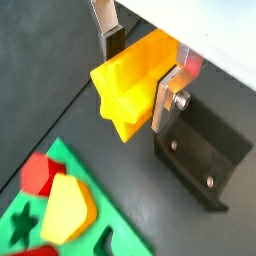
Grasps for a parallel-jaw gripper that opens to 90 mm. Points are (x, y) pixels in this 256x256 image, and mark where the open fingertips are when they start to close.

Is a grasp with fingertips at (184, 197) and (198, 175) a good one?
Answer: Yes

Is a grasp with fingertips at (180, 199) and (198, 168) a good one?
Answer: Yes

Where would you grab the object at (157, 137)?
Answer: [[176, 185], [187, 167]]

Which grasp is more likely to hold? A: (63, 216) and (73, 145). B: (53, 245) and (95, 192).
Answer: B

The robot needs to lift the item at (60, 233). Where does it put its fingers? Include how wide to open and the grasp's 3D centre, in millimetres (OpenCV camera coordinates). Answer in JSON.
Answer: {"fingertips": [[72, 252], [81, 171]], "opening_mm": 86, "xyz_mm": [-73, 91, 236]}

